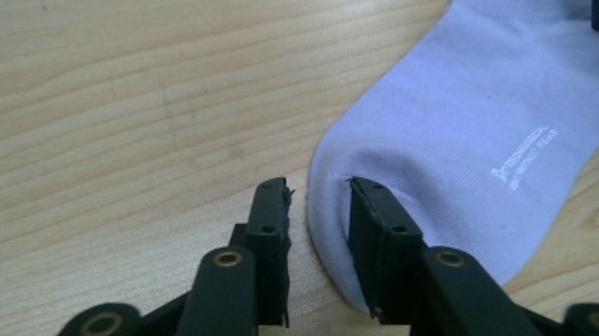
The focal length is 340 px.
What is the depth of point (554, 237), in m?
0.120
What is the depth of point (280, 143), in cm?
12.8
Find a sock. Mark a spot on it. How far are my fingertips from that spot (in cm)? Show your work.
Where the fingertips would meet: pixel (313, 209), depth ≈ 11.4 cm
Sock: pixel (478, 128), depth ≈ 13.3 cm
Ahead = object depth − fingertip depth = 13.3 − 11.4 = 1.9 cm
Right of the fingertips ≈ 6.7 cm
Down from the fingertips ≈ -3.1 cm
Straight-line distance = √(ahead² + right² + down²) = √(1.9² + 6.7² + (-3.1)²) = 7.6 cm
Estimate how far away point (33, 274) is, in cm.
10.4
